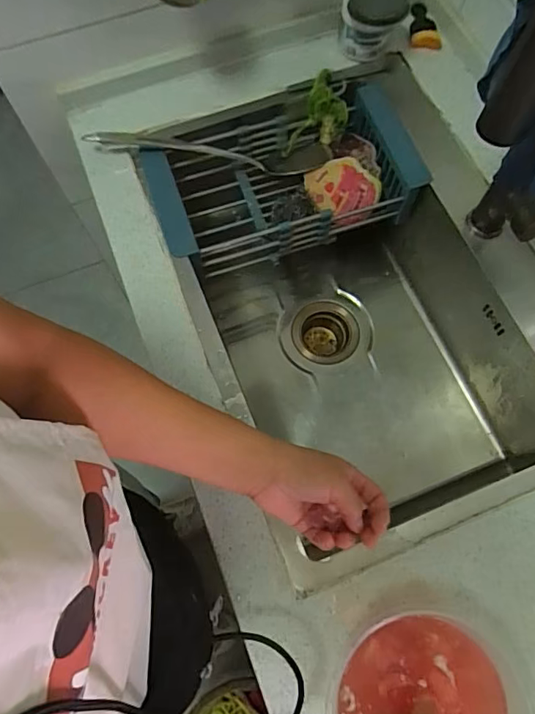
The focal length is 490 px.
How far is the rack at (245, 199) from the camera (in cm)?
74.7
